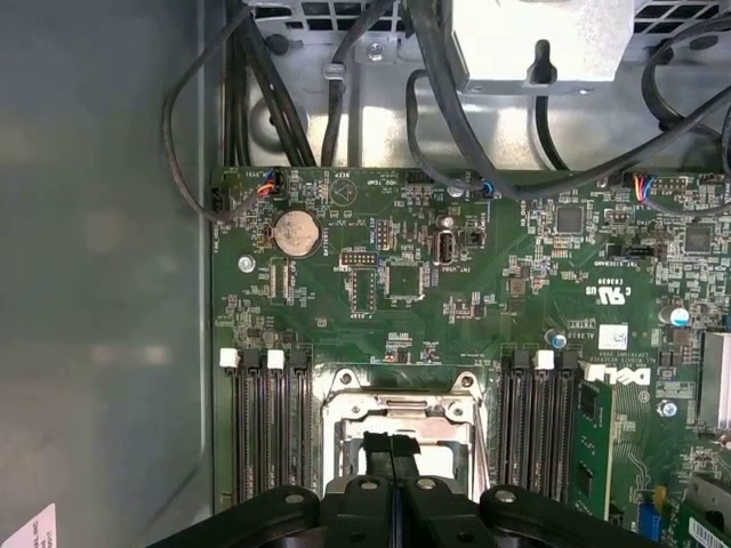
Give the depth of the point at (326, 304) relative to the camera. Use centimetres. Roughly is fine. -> Its depth is about 21 centimetres.
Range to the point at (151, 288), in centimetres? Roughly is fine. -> Roughly 16 centimetres.
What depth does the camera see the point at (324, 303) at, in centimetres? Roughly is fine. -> 21 centimetres or so.
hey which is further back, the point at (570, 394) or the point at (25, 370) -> the point at (570, 394)
